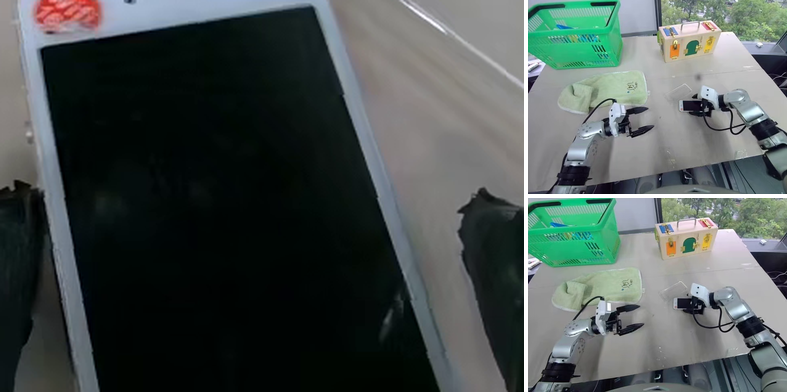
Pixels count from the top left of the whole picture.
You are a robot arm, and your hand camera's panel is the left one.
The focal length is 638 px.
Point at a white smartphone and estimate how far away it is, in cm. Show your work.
Position in the image: (238, 252)
Endpoints: (63, 297), (406, 238)
Size in the image = √((406 - 63)² + (297 - 238)²) = 348 px
True size ≈ 5.3 cm
Distance from the camera = focal length × true size / size in the image = 638 × 5.3 / 348 = 9.7 cm
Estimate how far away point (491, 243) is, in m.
0.09
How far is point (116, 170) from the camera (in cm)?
9.6
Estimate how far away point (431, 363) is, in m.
0.09
